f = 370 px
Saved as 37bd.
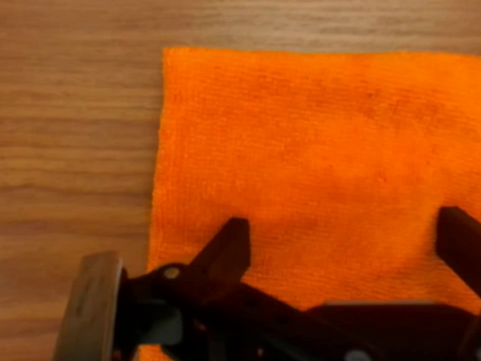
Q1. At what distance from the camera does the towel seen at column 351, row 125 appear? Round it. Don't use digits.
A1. Fifteen centimetres.

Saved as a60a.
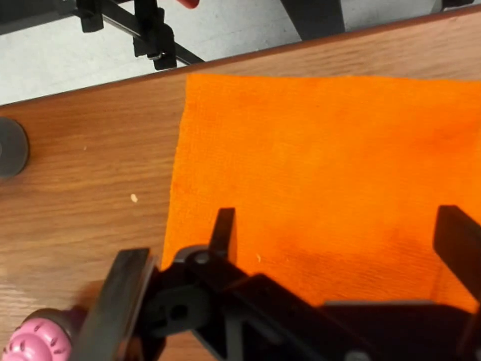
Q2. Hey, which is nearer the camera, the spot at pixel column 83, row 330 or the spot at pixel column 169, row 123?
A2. The spot at pixel column 83, row 330.

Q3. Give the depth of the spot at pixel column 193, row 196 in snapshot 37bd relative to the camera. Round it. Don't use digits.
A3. Fifteen centimetres.

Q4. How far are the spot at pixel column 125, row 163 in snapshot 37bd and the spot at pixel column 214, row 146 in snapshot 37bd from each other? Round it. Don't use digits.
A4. Four centimetres.

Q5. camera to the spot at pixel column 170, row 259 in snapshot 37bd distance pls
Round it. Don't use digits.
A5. Sixteen centimetres.

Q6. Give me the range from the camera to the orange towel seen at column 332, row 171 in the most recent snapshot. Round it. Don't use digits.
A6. Twenty centimetres.

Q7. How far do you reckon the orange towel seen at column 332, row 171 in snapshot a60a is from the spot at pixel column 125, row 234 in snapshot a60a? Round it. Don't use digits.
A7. Fourteen centimetres.

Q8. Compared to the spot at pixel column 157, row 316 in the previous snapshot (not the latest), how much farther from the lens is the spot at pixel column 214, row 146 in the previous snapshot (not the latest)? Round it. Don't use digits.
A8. Four centimetres.

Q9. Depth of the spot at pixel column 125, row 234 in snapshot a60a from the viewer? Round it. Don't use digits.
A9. Twenty-five centimetres.

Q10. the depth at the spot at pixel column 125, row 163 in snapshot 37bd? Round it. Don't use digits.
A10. Fifteen centimetres.

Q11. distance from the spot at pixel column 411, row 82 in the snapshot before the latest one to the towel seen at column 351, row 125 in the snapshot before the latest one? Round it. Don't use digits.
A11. Three centimetres.

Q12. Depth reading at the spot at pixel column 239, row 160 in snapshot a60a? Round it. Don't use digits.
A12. Twenty-two centimetres.

